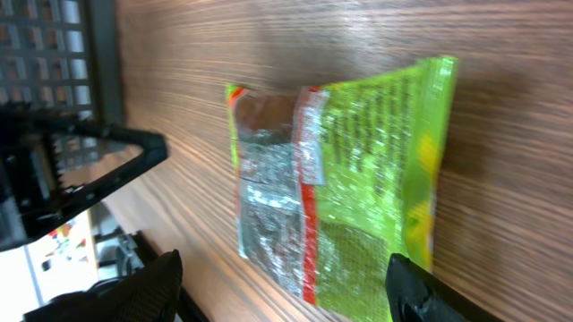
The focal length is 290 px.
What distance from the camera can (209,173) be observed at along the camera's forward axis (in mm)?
283

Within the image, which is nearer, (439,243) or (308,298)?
(439,243)

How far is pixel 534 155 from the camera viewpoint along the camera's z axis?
0.10 meters

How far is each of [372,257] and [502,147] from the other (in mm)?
72

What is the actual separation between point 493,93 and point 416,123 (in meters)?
0.03

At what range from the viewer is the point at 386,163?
0.390 feet

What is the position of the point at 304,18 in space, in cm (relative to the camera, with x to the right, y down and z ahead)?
(1.2, -8.1, 16.5)

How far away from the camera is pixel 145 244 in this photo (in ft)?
1.62

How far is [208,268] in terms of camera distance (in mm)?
327

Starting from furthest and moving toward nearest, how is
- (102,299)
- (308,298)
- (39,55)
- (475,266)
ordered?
1. (39,55)
2. (308,298)
3. (475,266)
4. (102,299)

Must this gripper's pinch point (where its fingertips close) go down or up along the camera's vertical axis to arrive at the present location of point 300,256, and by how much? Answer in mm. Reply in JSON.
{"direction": "down", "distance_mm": 19}

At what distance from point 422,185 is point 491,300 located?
0.06 metres

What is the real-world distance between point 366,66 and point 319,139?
4.5 centimetres

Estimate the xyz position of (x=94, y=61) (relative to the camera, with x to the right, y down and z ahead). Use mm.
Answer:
(-275, -144, 417)

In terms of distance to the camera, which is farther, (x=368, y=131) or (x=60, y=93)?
(x=60, y=93)

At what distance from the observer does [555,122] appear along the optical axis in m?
0.10

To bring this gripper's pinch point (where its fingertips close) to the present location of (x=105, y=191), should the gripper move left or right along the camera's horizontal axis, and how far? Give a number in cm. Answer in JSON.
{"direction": "left", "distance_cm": 9.5}

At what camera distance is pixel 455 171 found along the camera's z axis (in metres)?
0.12

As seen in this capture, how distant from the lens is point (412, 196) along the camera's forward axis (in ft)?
0.38

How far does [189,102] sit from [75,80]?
242mm

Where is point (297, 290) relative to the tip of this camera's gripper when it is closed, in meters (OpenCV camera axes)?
(0.008, 0.041, 0.073)

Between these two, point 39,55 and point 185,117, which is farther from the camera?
point 39,55

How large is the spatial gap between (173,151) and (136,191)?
20.0cm

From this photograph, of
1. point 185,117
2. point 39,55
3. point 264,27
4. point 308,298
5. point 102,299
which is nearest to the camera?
point 102,299

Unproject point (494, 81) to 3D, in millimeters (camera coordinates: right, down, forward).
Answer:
(78, -29, 107)

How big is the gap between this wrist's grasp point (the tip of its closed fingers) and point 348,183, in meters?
0.05

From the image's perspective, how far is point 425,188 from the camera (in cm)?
11.4
